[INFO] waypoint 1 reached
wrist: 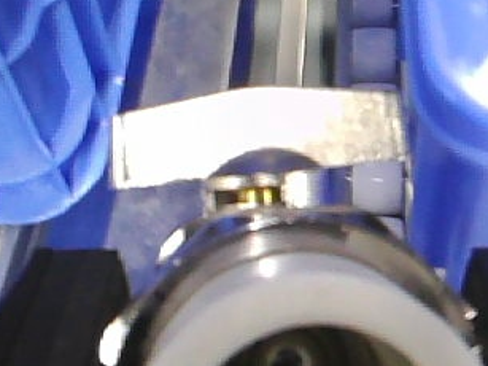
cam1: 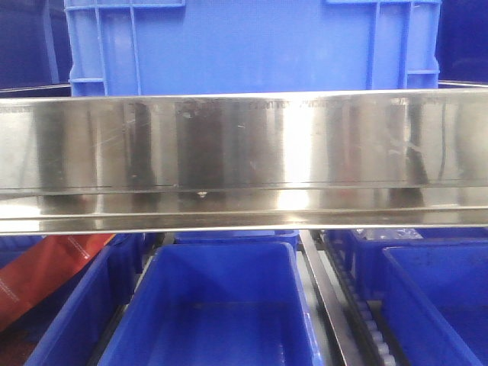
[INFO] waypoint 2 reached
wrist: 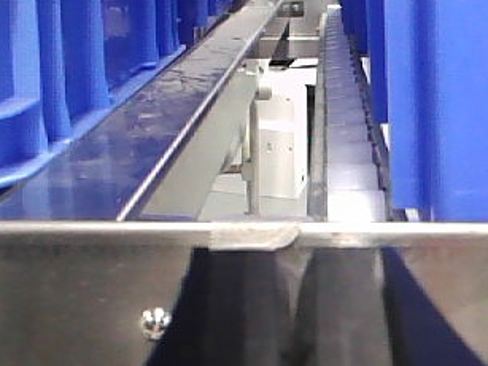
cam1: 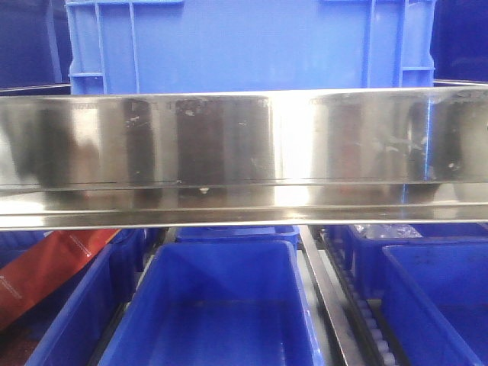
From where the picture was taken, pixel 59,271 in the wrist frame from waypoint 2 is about 22.8 cm away.
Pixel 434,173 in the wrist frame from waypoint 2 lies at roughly 20.8 cm from the camera.
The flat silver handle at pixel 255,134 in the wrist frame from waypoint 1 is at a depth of 13.7 cm.
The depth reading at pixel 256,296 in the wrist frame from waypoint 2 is 9.8 cm.
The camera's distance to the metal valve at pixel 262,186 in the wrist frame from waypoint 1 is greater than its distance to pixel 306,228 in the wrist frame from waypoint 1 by 2.2 cm.
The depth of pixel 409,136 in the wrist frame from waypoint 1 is 19.6 cm.
